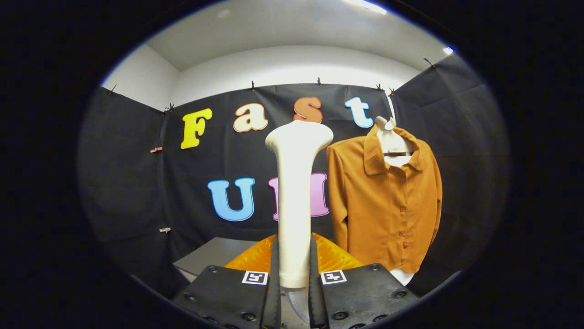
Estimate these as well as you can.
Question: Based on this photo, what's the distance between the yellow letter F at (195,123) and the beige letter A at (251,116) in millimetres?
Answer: 420

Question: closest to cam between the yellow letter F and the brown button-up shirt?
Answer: brown button-up shirt

